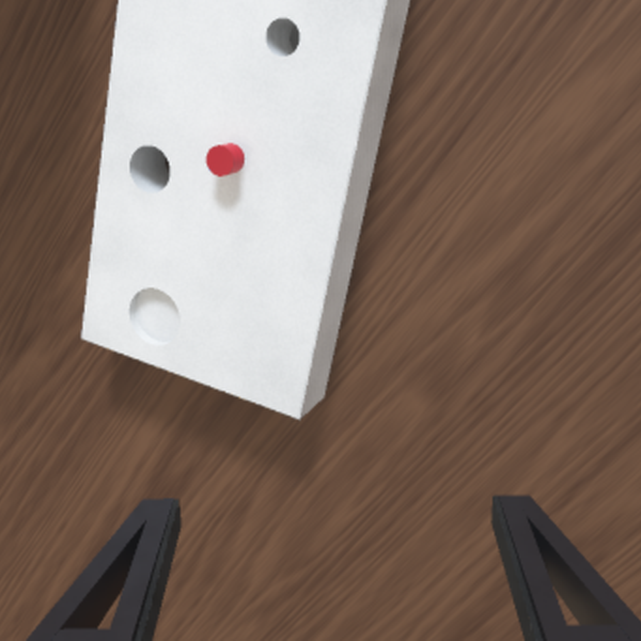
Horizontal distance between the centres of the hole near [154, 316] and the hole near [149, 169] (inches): 1.7 inches
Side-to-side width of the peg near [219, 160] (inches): 0.3 inches
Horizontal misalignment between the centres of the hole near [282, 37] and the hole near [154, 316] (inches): 3.5 inches
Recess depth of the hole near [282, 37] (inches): 0.6 inches
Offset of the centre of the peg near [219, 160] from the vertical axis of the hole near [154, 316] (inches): 2.1 inches
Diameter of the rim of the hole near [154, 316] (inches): 0.7 inches
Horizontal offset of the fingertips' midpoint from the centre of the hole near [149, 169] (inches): 4.0 inches
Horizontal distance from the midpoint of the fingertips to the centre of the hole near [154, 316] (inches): 3.9 inches
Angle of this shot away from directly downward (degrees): 27°
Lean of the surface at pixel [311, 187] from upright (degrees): 90°
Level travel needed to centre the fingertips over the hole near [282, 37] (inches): 3.4 inches
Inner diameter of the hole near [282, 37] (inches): 0.4 inches
